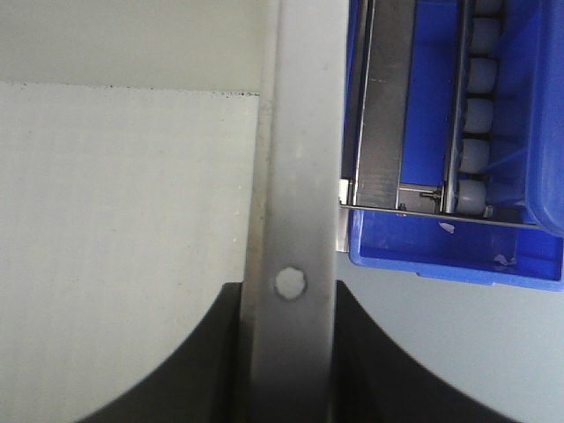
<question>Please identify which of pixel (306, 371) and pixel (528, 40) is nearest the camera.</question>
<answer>Pixel (306, 371).</answer>
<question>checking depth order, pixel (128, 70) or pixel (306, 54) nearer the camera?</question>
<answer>Pixel (306, 54).</answer>
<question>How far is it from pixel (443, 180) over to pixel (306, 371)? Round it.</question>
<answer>~34cm.</answer>
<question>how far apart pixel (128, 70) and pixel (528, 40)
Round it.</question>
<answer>~27cm.</answer>
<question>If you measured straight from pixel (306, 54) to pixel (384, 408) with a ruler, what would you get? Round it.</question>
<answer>~7cm.</answer>
